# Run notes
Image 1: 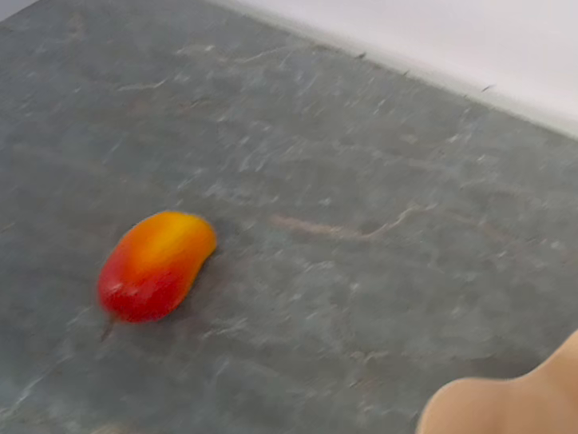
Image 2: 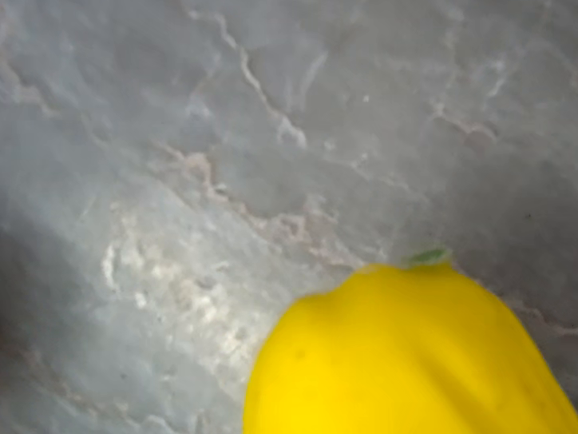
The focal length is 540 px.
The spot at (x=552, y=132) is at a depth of 0.099 metres.
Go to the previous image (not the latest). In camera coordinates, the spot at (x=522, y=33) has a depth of 0.436 metres.
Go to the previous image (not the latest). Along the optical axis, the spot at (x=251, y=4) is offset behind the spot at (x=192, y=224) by 0.230 metres.
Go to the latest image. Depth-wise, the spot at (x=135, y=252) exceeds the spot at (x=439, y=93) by 0.022 metres.
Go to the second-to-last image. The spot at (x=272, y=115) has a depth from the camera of 0.508 metres.
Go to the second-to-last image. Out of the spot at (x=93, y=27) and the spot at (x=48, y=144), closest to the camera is the spot at (x=48, y=144).
